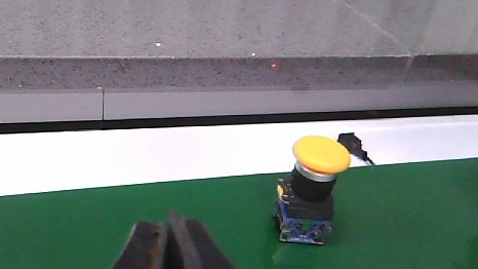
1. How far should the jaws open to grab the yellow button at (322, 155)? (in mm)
37 millimeters
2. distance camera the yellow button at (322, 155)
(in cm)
33.8 centimeters
